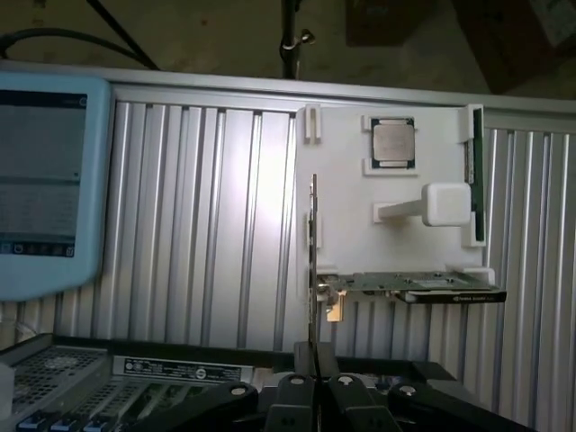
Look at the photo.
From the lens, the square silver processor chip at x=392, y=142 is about 36.5cm away.
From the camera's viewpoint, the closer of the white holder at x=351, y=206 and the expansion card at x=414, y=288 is the expansion card.
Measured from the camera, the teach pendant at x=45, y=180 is 35.2cm away.
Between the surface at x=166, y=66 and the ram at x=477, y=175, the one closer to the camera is the ram at x=477, y=175.
